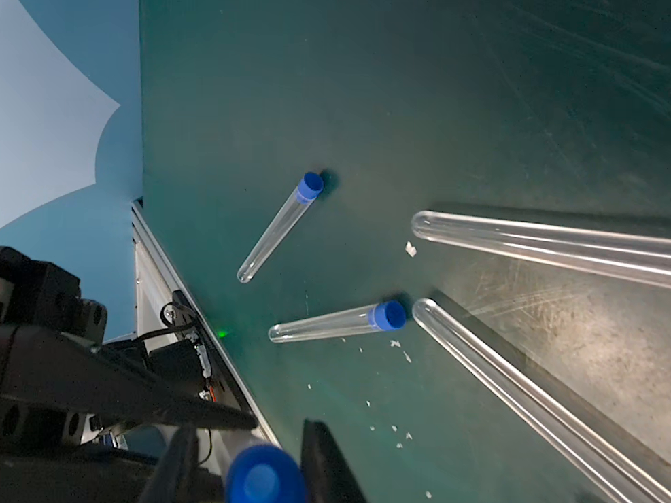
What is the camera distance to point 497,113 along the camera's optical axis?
0.707ft

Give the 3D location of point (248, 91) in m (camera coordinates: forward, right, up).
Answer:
(0.367, -0.073, 0.126)

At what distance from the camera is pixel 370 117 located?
0.889 feet

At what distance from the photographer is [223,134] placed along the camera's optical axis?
0.42 metres

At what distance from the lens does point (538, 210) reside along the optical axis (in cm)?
21.3

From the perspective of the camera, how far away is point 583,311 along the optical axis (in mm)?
211

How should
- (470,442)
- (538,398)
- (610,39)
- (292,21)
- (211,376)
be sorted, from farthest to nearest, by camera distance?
(211,376) > (292,21) > (470,442) > (538,398) > (610,39)

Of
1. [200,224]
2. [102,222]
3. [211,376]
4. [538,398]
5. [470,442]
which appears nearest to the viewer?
[538,398]

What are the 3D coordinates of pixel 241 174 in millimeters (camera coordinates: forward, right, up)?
(406, -87, 67)

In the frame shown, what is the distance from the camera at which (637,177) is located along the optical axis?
0.18 m

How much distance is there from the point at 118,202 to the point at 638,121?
0.70 m

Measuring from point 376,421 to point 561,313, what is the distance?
6.06 inches

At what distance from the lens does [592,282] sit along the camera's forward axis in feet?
0.67

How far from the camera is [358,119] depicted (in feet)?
0.91

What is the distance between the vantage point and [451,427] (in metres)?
0.28

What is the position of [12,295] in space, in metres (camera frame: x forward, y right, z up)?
(0.145, -0.114, -0.015)

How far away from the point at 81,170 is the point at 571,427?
660 millimetres

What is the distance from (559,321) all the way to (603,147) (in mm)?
69

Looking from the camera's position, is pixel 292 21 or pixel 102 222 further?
pixel 102 222

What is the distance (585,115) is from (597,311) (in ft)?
0.23

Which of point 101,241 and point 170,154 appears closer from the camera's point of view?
point 170,154

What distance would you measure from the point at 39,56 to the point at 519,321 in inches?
23.93

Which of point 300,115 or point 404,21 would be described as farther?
point 300,115
